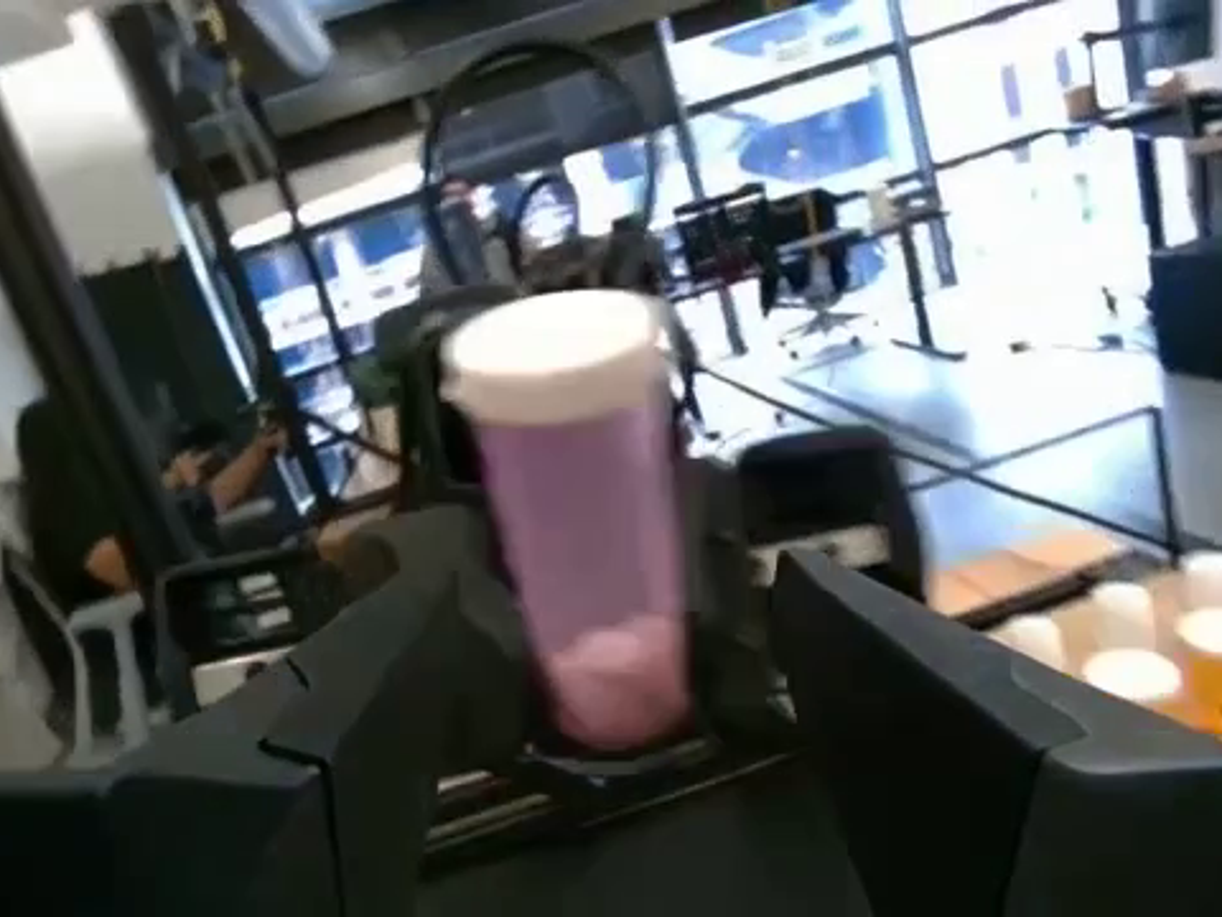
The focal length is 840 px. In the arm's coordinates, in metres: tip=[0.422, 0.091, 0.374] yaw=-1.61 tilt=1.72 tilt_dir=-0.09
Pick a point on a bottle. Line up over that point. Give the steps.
Bottle: at (586, 520)
Spot straight below the gripper: (637, 594)
Error right in the image: about -0.003 m
Error up in the image: about -0.004 m
Image right, in the arm's axes = (cos(yaw), sin(yaw)) = (cos(-1.61), sin(-1.61)) = (-0.039, -0.999)
Image up, in the arm's axes = (-sin(yaw), cos(yaw)) = (0.999, -0.039)
Move = error right * image right + error up * image up = -0.003 * (-0.039, -0.999) + (-0.004) * (0.999, -0.039) = (-0.004, 0.003) m
New position = tip + move = (0.422, 0.091) + (-0.004, 0.003) = (0.418, 0.094) m
Distance to move = sqrt((-0.004)^2 + 0.003^2) = 0.005 m
Lined up before moving (within 0.02 m)? 0.005 < 0.02, so yes
